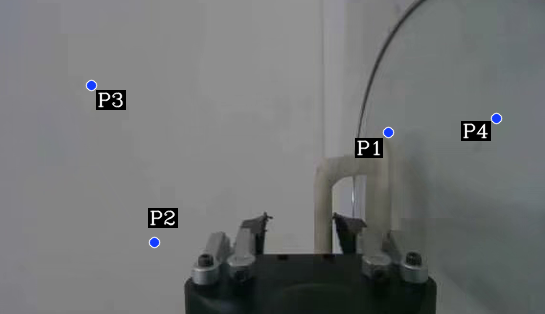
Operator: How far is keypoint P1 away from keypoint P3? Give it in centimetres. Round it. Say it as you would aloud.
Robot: Forty-nine centimetres.
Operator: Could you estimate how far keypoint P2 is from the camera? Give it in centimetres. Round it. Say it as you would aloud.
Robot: Fifty-three centimetres.
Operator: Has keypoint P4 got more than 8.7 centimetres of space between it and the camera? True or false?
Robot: True.
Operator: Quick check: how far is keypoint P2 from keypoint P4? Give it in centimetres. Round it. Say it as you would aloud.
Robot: Fifty-two centimetres.
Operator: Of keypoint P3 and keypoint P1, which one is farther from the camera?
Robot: Keypoint P3.
